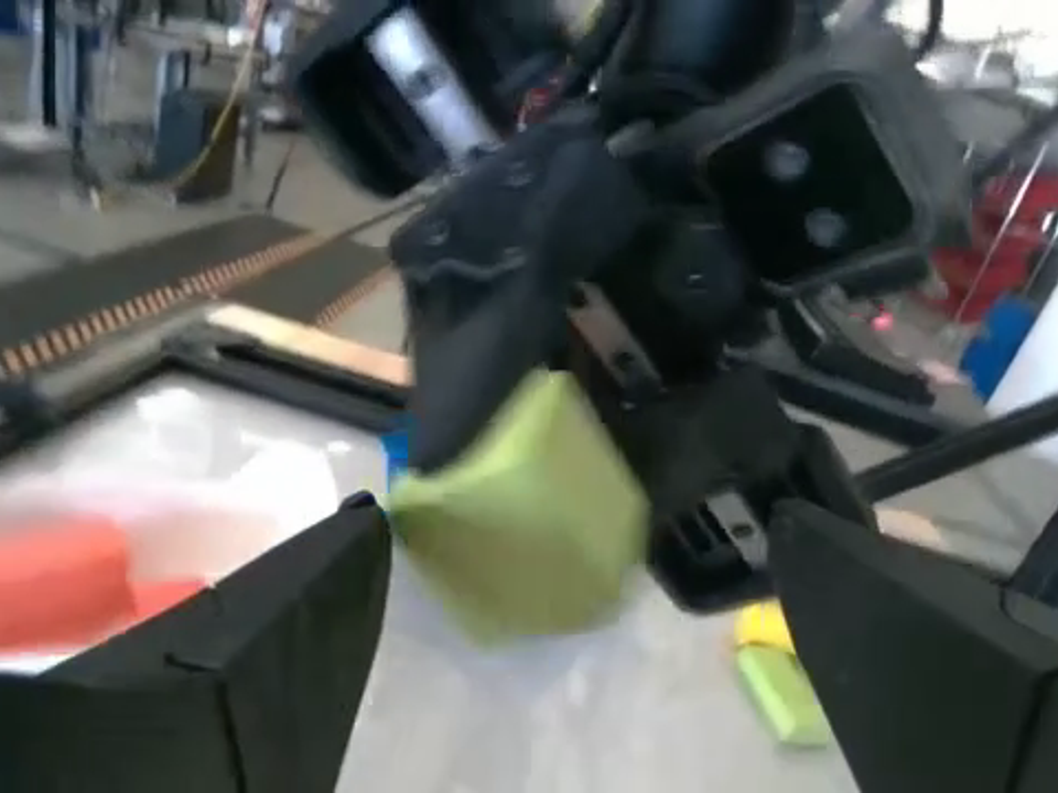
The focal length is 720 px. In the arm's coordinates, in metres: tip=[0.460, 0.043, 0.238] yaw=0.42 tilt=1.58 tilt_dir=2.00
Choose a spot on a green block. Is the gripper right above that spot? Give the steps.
Green block: at (514, 512)
Where the gripper would land: (582, 538)
Offset right in the image ≈ -0.012 m
Offset up in the image ≈ -0.001 m
Image right, in the arm's axes = (cos(yaw), sin(yaw)) = (cos(0.42), sin(0.42)) = (0.913, 0.408)
Image up, in the arm's axes = (-sin(yaw), cos(yaw)) = (-0.408, 0.913)
Move = offset right · image right + offset up · image up = -0.012 · (0.913, 0.408) + (-0.001) · (-0.408, 0.913) = (-0.011, -0.006) m
Goal = tip + move = (0.460, 0.043) + (-0.011, -0.006) = (0.449, 0.037) m
Length of the move = √((-0.011)² + (-0.006)²) = 0.013 m
Lined up (within 0.02 m)? 0.013 < 0.02, so yes
